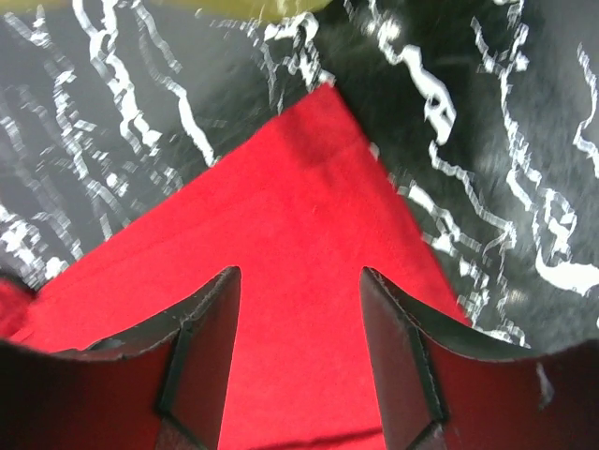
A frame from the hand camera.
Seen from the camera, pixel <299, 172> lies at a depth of 23.4 cm.
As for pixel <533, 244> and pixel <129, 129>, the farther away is pixel <129, 129>.
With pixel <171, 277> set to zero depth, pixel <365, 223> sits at -7.1 cm.
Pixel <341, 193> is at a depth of 23.0 cm.
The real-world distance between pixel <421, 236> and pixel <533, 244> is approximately 6.0 cm.
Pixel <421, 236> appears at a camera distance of 22.3 cm.
